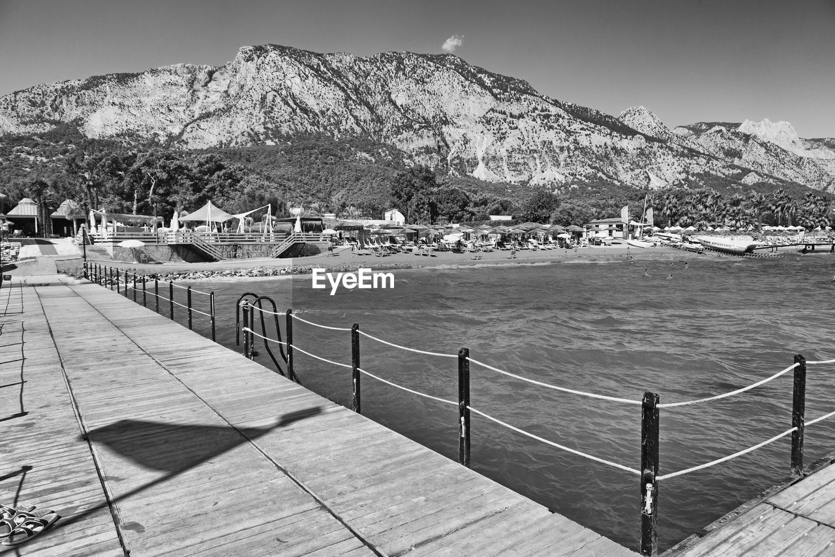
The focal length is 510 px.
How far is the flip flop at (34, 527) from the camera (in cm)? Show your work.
Edges: (2, 543), (60, 516)
Actual size ≈ 39.7 cm
Apparent size = √((60 - 2)² + (543 - 516)²) = 64 px
Depth = focal length × actual size / apparent size = 510 × 39.7 / 64 = 316.4 cm
